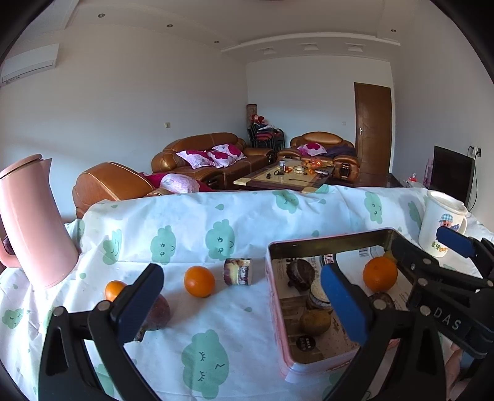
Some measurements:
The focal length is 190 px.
Question: Would the dark fruit located at (159, 312) survive a crop that discards the right half of the image?
Answer: yes

Question: Say someone nudges the dark fruit located at (159, 312) straight away from the middle of the picture. Would it slide left or right?
Answer: left

